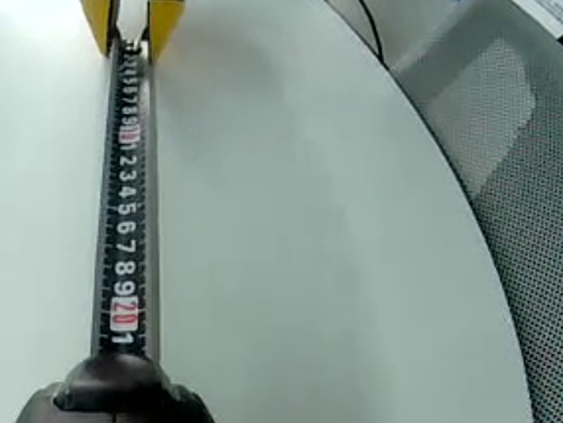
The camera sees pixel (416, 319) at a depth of 7.6 inches.
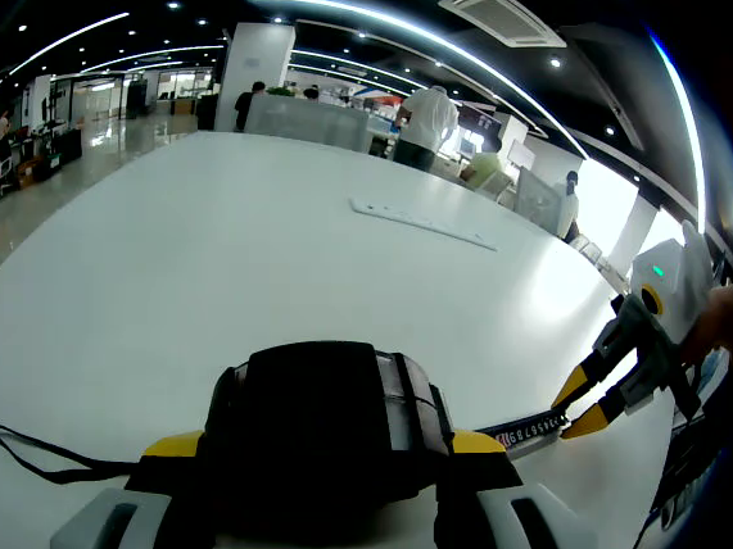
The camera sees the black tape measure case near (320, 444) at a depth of 2.2 inches.
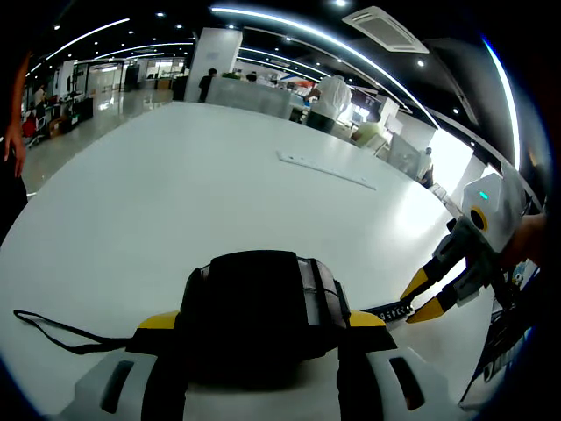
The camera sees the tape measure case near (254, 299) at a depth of 2.6 inches.
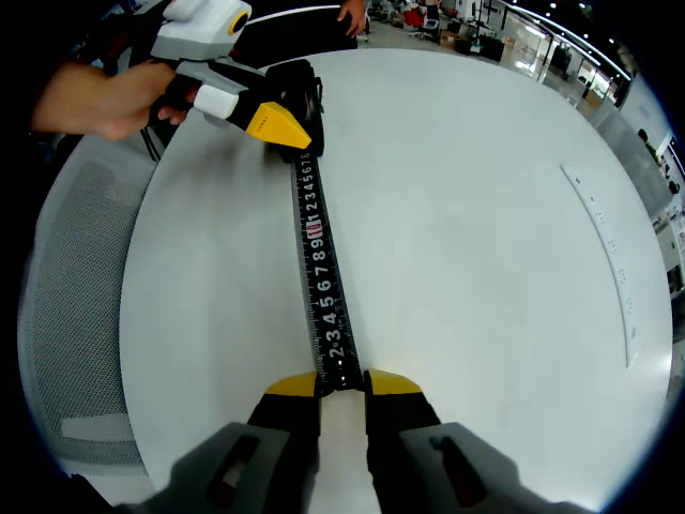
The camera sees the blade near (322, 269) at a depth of 5.0 inches.
